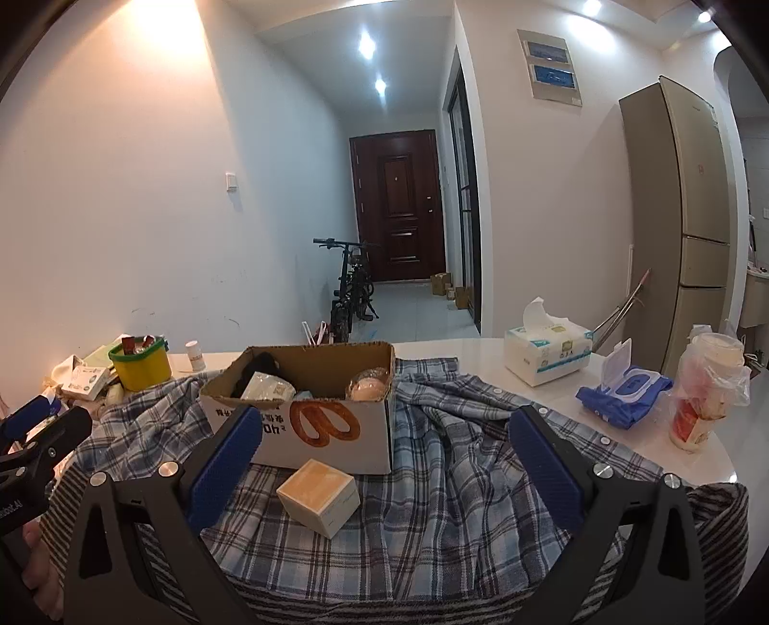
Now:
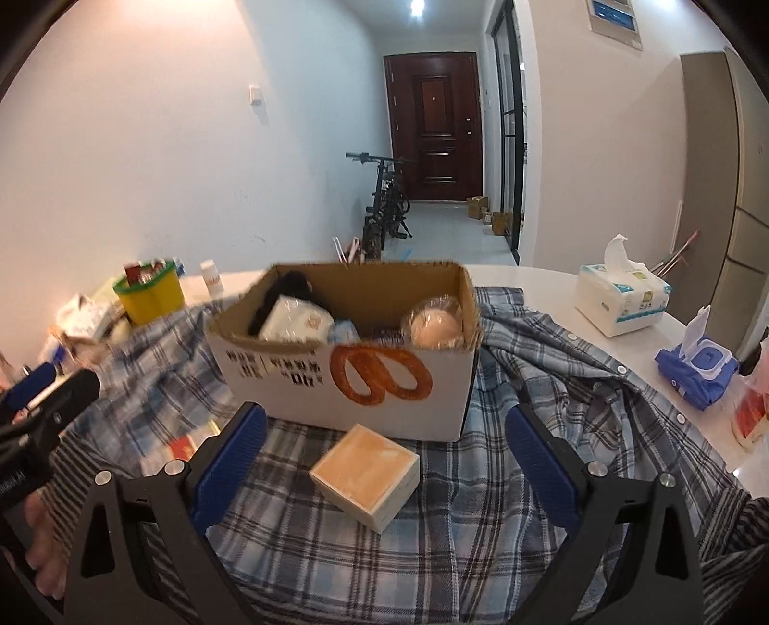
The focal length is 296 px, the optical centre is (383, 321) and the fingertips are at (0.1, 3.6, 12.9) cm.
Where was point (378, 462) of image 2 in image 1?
[323, 481]
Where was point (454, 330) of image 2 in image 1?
[382, 392]
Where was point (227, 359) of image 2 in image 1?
[215, 415]
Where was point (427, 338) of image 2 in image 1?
[359, 397]
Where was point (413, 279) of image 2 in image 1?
[354, 356]
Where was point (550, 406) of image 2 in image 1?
[467, 444]
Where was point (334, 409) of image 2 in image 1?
[295, 452]
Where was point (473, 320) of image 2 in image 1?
[390, 381]
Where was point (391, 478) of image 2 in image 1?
[333, 491]
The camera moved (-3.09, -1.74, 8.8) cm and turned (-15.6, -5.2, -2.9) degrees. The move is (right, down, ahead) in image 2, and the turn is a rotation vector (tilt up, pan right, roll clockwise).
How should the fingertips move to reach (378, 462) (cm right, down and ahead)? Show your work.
Match in image 1: (323, 481)
Lens distortion: too large to triangulate
Depth: about 16.7 cm
Right of the camera: about -0.3 cm
Down from the camera: about 8.7 cm
Offset = (right, down, depth) - fingertips = (-0.3, 8.7, 16.7) - (0.1, 3.6, 12.9) = (-0.4, 5.1, 3.8) cm
Between the fingers? no
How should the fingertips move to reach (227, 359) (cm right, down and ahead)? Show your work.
Match in image 1: (215, 415)
Lens distortion: too large to triangulate
Depth: about 21.9 cm
Right of the camera: about -12.9 cm
Down from the camera: about 3.2 cm
Offset = (right, down, depth) - fingertips = (-12.9, 3.2, 21.9) - (0.1, 3.6, 12.9) = (-13.0, -0.4, 9.0) cm
Between the fingers? no
